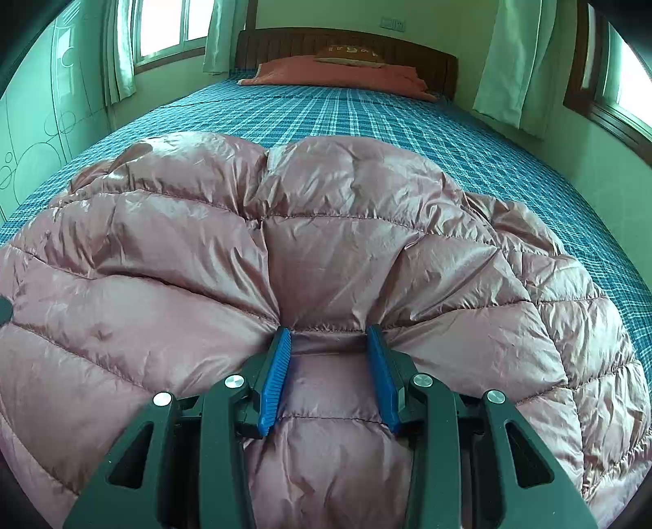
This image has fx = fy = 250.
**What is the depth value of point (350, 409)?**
approximately 9.7 cm

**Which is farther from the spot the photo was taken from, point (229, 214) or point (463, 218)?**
point (463, 218)

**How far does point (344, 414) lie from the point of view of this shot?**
approximately 9.5 cm

